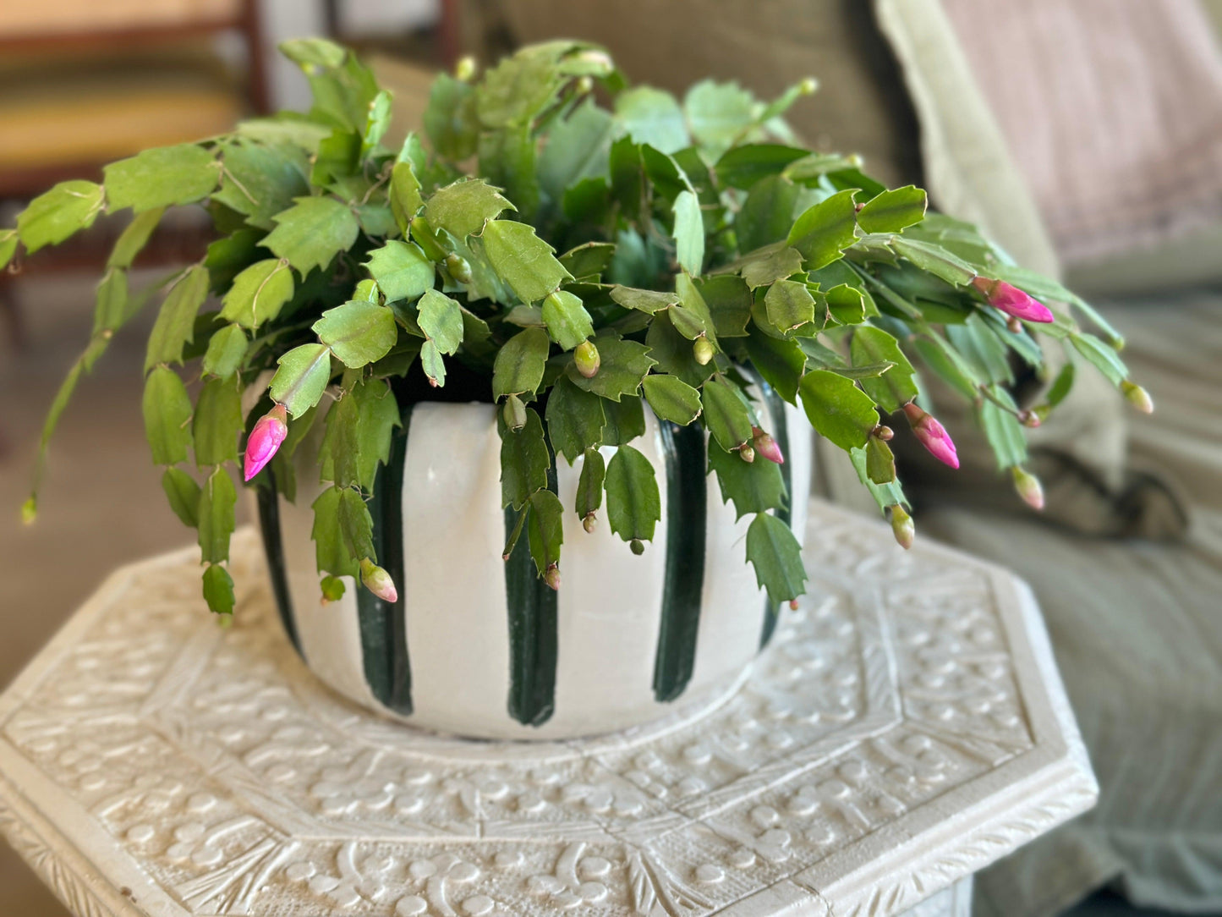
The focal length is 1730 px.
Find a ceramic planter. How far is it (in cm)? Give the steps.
Pixel: (508, 612)
Edge pixels: (279, 598), (802, 529)
Apparent span = √((802 − 279)² + (598 − 529)²) = 528 px
Actual span ≈ 20.9 cm
Depth = focal length × actual span ÷ apparent span = 1730 × 20.9 ÷ 528 = 68.5 cm
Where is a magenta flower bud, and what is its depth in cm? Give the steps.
Pixel: (1012, 299)
Edge pixels: (972, 280), (1052, 319)
Apparent span = √((1052 − 972)² + (319 − 280)²) = 89 px
Actual span ≈ 3.2 cm
Depth = focal length × actual span ÷ apparent span = 1730 × 3.2 ÷ 89 = 62.2 cm
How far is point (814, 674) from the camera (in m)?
0.787
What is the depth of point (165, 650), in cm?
80.4
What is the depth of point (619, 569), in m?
0.666
